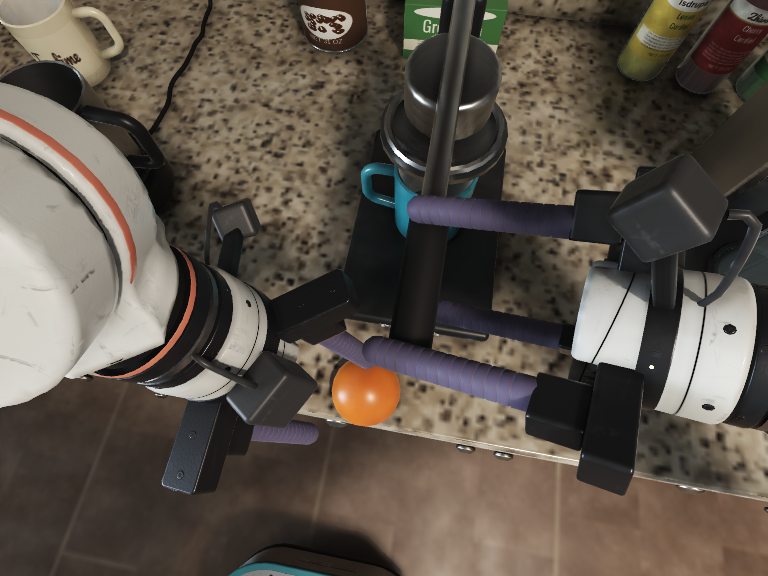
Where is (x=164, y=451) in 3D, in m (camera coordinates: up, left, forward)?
(-0.500, 0.671, 1.270)

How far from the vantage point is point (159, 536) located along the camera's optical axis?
3.900 ft

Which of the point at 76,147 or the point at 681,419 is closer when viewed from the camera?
the point at 76,147

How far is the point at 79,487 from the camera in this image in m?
1.236

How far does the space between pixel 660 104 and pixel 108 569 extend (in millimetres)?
1658

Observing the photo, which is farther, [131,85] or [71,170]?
[131,85]

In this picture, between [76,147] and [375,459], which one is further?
[375,459]

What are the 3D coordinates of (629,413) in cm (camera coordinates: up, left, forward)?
(-5.0, -9.8, 16.6)

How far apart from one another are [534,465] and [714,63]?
108.9 cm

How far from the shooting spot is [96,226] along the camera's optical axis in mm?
125

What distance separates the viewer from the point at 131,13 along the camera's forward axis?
2.104ft

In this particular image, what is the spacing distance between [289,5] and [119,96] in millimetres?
288

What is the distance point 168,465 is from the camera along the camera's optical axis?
21.8cm

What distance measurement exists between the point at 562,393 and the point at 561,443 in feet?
0.069

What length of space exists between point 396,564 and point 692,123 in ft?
4.008

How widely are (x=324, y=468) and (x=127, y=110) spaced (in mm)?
1053

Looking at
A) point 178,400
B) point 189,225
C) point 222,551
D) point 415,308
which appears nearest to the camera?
point 415,308

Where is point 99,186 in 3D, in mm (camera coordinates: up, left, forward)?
(32, 88, 129)

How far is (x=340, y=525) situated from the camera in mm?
1195

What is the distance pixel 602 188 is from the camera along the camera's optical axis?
1.709 feet

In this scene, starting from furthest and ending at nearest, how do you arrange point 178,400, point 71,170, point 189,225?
point 178,400, point 189,225, point 71,170

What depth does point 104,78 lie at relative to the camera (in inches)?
23.18

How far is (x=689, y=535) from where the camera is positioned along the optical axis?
1178 mm
